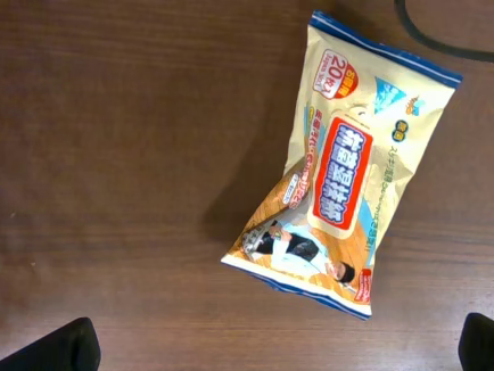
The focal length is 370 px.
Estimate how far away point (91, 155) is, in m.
0.313
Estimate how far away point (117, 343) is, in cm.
33.1
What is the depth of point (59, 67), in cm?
30.5
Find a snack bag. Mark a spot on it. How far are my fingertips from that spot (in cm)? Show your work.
Where the fingertips would meet: pixel (279, 336), depth ~ 9.5 cm
Snack bag: pixel (376, 92), depth ~ 30.4 cm
Ahead = object depth - fingertip depth = 30.4 - 9.5 = 20.9 cm
Right of the fingertips ~ 7.7 cm
Down from the fingertips ~ -12.7 cm
Total distance = sqrt(ahead**2 + right**2 + down**2) = sqrt(20.9**2 + 7.7**2 + (-12.7)**2) = 25.6 cm
